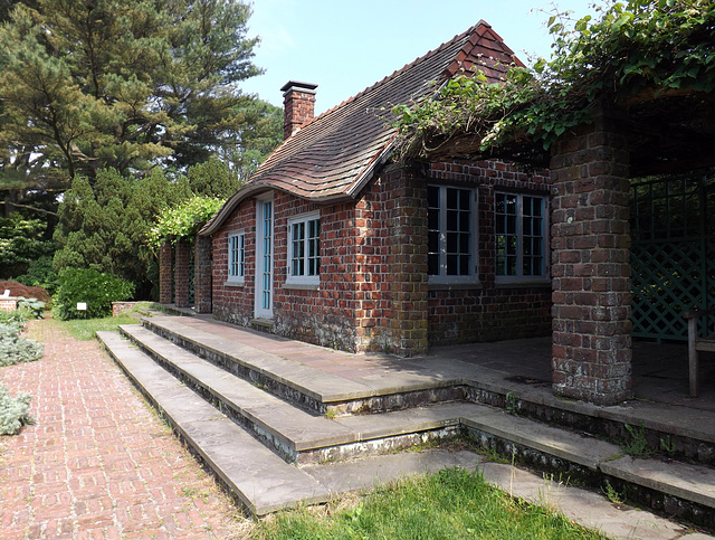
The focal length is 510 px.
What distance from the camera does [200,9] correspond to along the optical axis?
89.1ft

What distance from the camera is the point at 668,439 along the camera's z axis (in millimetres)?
3557

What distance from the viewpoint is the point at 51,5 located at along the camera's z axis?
21594 millimetres

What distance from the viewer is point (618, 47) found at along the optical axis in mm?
3551

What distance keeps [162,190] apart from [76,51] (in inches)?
354

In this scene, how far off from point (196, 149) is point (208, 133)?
134cm

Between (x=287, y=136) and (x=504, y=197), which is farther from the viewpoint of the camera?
(x=287, y=136)

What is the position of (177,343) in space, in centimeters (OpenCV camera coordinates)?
(-355, 145, 996)

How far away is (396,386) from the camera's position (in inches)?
192

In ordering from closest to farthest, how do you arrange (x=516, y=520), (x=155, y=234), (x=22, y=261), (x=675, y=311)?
(x=516, y=520), (x=675, y=311), (x=155, y=234), (x=22, y=261)

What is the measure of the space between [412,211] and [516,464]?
3502 mm

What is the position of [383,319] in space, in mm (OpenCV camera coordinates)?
(361, 675, 6957)

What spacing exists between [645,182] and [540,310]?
8.34 feet

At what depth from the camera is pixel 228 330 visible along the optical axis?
1021 cm

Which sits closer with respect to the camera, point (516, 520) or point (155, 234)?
point (516, 520)

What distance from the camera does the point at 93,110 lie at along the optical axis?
2112 cm

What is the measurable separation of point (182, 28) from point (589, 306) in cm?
2686

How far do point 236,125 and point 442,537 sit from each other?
26.6m

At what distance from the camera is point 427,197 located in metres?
7.12

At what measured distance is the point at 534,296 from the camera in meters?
8.56

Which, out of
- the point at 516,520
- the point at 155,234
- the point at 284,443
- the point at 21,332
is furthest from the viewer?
the point at 155,234

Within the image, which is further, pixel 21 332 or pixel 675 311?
pixel 21 332

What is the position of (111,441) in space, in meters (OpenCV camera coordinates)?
(-2.50, 1.73, 5.14)
